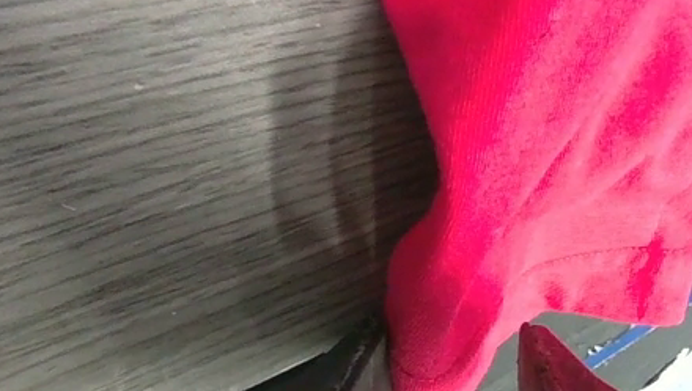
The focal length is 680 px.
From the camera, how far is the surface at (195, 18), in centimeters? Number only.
9.3

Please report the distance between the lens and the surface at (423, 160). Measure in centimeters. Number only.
13.0

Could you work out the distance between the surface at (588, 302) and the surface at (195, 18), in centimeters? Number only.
12.5

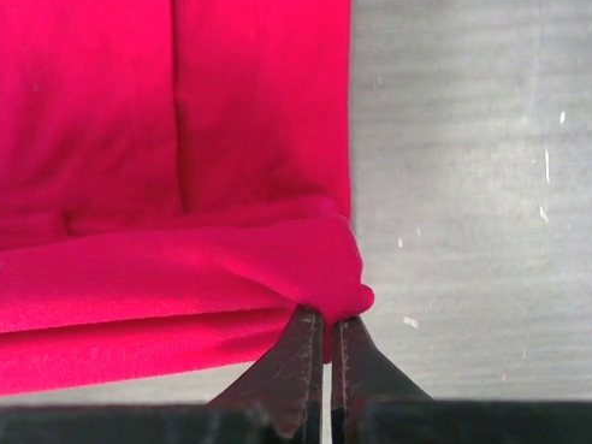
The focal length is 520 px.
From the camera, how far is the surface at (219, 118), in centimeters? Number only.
26.3

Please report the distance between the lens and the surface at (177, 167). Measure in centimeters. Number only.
27.2

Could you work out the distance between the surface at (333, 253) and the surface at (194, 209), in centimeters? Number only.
15.1

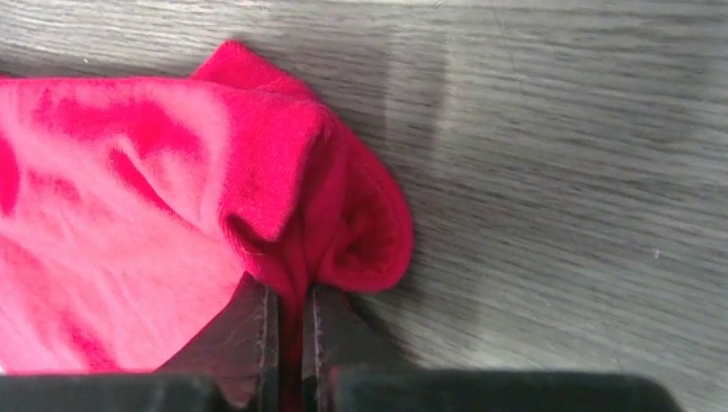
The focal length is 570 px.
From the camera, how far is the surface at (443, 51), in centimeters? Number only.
11.0

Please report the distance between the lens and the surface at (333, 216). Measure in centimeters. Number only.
12.2

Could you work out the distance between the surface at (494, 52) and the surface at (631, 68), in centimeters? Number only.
2.3

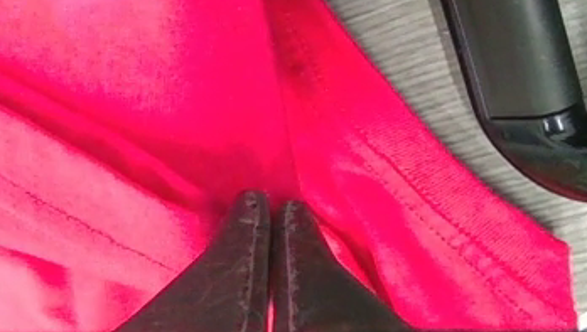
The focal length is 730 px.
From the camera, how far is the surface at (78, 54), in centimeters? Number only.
18.0

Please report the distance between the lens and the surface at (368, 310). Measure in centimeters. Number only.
9.0

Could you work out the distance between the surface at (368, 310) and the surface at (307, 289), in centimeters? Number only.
0.9

